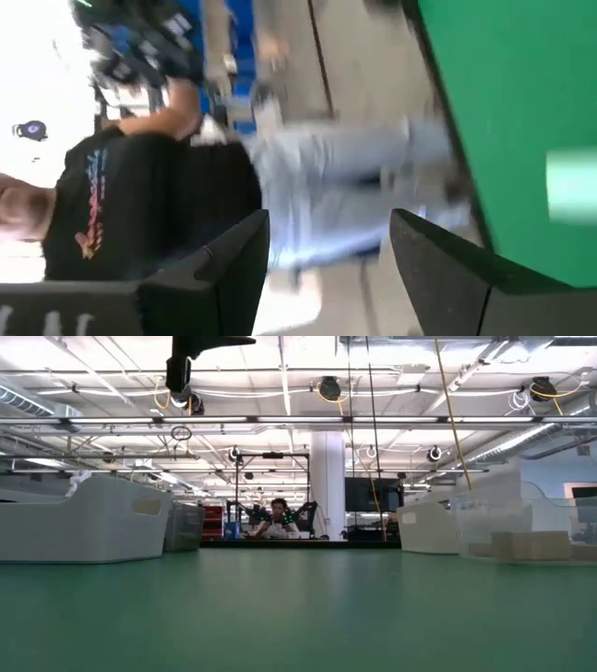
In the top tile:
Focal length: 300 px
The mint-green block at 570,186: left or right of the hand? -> Right.
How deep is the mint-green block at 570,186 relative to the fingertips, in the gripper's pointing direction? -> Approximately 0.078 metres.
